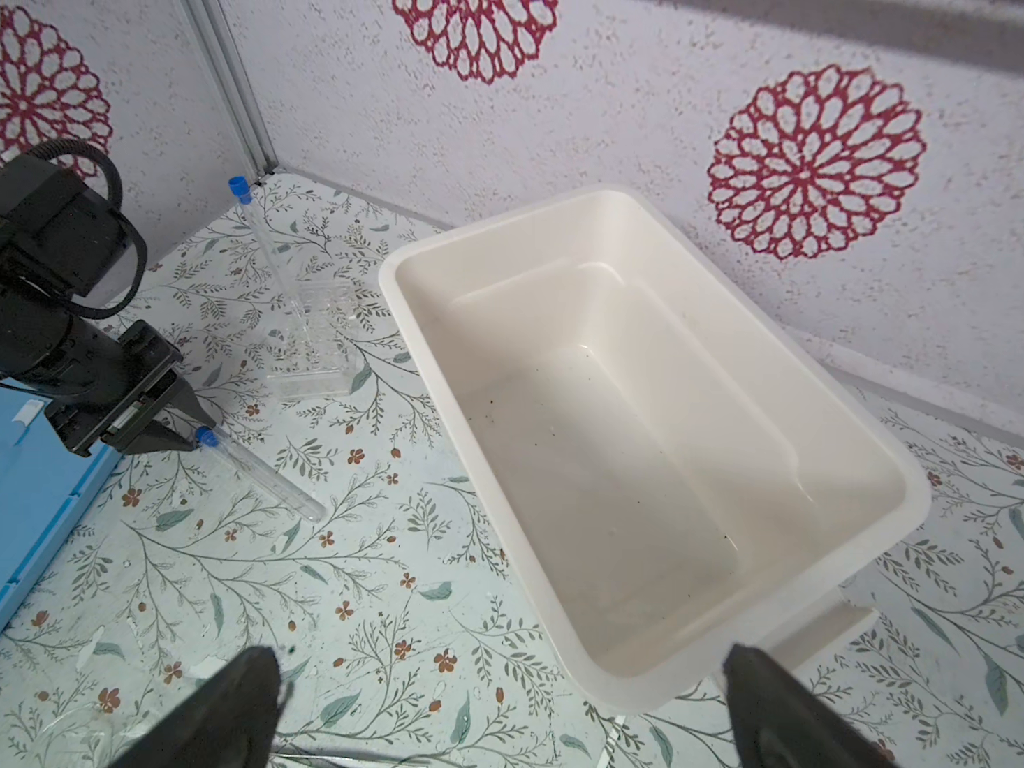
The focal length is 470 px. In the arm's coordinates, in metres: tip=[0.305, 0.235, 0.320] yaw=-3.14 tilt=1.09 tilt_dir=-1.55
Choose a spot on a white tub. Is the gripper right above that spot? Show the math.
White tub: at (688, 478)
Spot straight below the gripper: (514, 742)
Offset right in the image ≈ 0.168 m
Offset up in the image ≈ 0.196 m
Image right, in the arm's axes = (cos(yaw), sin(yaw)) = (cos(-3.14), sin(-3.14)) = (-1.000, -0.002)
Image up, in the arm's axes = (-sin(yaw), cos(yaw)) = (0.002, -1.000)
Move = offset right × image right + offset up × image up = 0.168 × (-1.000, -0.002) + 0.196 × (0.002, -1.000) = (-0.168, -0.196) m
New position = tip + move = (0.305, 0.235) + (-0.168, -0.196) = (0.137, 0.039) m
Length of the move = √((-0.168)² + (-0.196)²) = 0.258 m
Lined up (within 0.02 m)? 0.258 ≥ 0.02, so no
